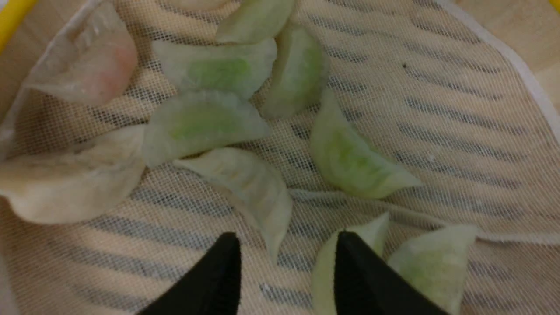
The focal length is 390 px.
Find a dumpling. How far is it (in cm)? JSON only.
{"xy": [64, 186], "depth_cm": 13.8}
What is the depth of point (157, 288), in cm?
16.0
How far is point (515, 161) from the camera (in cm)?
19.2
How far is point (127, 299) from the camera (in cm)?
15.6
